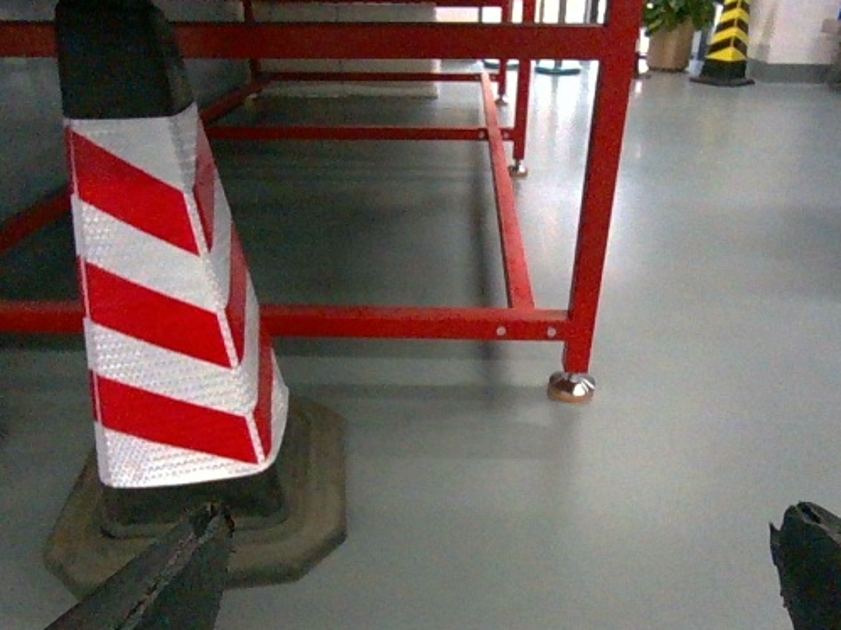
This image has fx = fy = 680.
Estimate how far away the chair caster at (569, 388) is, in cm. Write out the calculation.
Physical size ≈ 7.7 cm
Edges: (548, 388), (594, 388)
Size in the image = 594 - 548 = 46 px
Depth = focal length · physical size / size in the image = 680 · 7.7 / 46 = 113.8 cm
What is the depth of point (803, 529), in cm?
9.1
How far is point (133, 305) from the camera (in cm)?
72.4
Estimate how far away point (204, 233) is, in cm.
71.4
